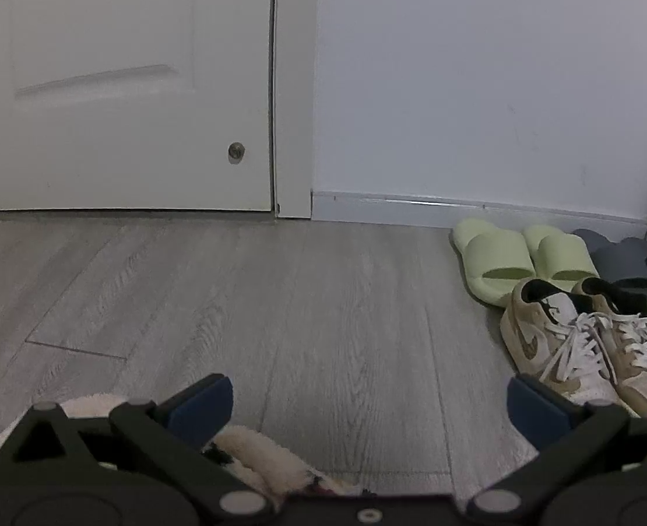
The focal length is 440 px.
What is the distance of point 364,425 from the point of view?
0.447 metres

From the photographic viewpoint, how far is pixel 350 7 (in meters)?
0.632

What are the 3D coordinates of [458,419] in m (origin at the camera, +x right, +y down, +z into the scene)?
(0.145, 0.173, 0.444)

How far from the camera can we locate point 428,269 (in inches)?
27.71

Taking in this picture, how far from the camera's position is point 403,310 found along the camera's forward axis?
2.014 ft

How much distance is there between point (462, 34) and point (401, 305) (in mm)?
459

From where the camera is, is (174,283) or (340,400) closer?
(340,400)

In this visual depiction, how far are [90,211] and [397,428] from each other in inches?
31.93

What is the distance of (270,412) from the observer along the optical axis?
18.30 inches

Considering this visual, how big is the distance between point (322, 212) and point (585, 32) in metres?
0.597

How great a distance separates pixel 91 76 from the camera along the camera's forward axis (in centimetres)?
71.4

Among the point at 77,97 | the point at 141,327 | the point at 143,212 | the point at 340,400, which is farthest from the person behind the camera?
the point at 143,212

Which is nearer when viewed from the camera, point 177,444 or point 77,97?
point 177,444

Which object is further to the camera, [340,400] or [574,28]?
[574,28]

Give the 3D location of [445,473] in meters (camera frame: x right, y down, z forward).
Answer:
(0.116, 0.207, 0.385)

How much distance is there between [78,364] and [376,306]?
43.4cm

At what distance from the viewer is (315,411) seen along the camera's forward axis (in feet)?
1.528

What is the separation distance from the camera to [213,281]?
27.26 inches

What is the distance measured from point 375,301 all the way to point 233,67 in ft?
1.505

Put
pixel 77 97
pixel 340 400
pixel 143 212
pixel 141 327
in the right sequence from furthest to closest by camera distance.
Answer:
pixel 143 212, pixel 77 97, pixel 141 327, pixel 340 400

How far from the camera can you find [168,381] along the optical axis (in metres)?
0.503

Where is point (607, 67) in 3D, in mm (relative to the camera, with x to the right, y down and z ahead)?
(506, -362, 620)

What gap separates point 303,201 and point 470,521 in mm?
773
